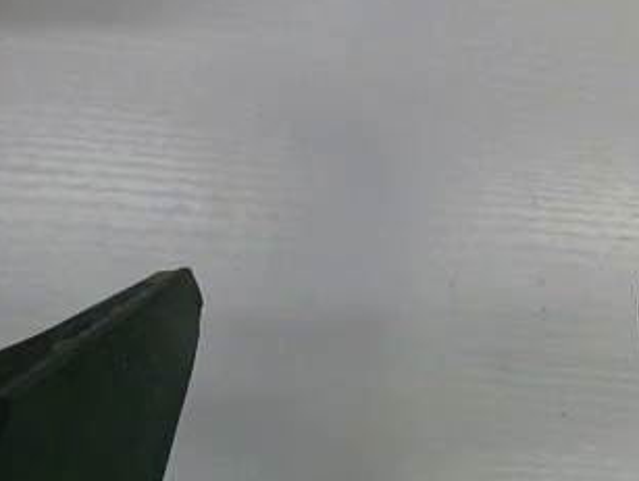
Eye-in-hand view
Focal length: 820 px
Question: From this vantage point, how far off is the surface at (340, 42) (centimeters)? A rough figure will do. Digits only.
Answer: 26

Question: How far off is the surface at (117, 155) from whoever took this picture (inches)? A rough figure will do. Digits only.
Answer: 10

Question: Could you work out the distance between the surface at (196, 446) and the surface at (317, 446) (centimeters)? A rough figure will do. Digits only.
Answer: 4

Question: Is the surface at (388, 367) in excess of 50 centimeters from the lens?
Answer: No.

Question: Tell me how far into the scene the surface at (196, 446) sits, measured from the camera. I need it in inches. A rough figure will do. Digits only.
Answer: 10

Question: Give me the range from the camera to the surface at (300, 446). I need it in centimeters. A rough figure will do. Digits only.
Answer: 26

